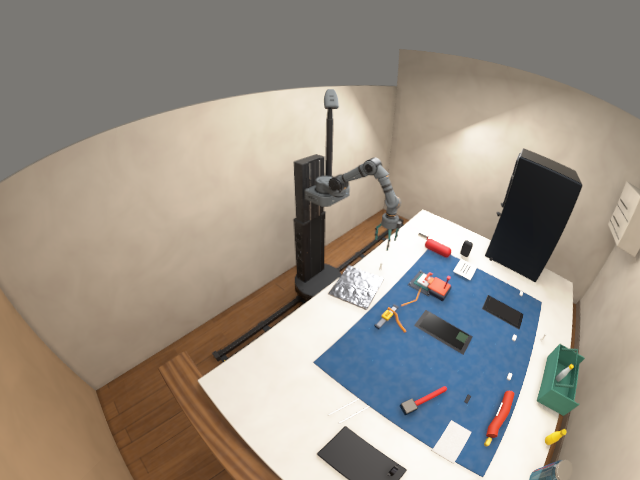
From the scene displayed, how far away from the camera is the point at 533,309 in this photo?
1416 mm

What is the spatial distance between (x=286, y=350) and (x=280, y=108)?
1718mm

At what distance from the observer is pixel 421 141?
121.32 inches

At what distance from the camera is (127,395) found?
5.153 ft

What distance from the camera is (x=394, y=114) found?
3.16 metres

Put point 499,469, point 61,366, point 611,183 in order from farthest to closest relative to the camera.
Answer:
point 611,183 → point 61,366 → point 499,469

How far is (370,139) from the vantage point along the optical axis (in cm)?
300.6

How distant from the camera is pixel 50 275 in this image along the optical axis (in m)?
1.08

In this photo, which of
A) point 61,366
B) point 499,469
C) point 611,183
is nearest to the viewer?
point 499,469

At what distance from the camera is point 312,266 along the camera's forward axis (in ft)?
7.76

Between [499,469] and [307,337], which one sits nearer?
[499,469]

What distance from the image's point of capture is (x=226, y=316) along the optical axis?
2353mm

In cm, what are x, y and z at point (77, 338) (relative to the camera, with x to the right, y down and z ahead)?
(-175.9, 71.5, 131.9)

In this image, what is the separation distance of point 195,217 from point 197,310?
0.87 metres

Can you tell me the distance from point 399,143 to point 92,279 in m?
3.57

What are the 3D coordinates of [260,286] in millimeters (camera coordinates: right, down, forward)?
(-598, 468, 2661)

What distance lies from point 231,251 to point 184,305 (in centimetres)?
61.6

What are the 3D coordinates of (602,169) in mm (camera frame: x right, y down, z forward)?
(2856, -713, 1603)

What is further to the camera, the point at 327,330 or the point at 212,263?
the point at 212,263

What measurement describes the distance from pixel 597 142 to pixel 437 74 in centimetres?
194.1

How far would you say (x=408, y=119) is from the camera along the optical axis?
306.1cm

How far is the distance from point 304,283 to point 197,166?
133.3 cm

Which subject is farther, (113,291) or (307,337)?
(113,291)
